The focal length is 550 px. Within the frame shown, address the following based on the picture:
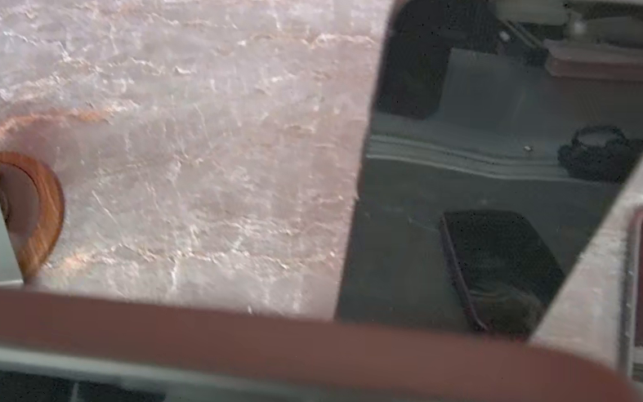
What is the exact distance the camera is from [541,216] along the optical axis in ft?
0.59

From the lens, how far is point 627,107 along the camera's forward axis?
0.15 m

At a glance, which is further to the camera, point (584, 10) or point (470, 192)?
point (470, 192)

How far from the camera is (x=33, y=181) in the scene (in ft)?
1.03

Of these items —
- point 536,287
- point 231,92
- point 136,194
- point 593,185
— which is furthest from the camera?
point 231,92

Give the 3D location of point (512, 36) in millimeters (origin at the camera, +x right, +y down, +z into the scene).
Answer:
(44, -35, 148)

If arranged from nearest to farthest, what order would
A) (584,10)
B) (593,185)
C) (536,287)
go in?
1. (584,10)
2. (593,185)
3. (536,287)

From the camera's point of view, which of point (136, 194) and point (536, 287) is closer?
point (536, 287)

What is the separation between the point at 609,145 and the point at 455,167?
0.122ft

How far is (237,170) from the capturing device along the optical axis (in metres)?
0.33

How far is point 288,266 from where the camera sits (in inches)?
11.88

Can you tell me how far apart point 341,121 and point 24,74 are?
8.67 inches

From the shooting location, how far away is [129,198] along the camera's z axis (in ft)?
1.05

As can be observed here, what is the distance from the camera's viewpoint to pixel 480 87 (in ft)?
0.52

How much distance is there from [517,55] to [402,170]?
1.65 inches

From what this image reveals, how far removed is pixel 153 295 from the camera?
29.0cm

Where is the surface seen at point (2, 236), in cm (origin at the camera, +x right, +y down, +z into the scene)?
(-16.6, 1.7, 26.4)

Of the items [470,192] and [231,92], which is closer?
[470,192]

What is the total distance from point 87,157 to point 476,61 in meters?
0.26

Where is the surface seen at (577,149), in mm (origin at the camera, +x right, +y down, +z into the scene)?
(66, -11, 164)

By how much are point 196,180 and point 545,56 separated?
0.22 meters

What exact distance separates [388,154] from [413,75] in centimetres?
2.4

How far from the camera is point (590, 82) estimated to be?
0.15 m
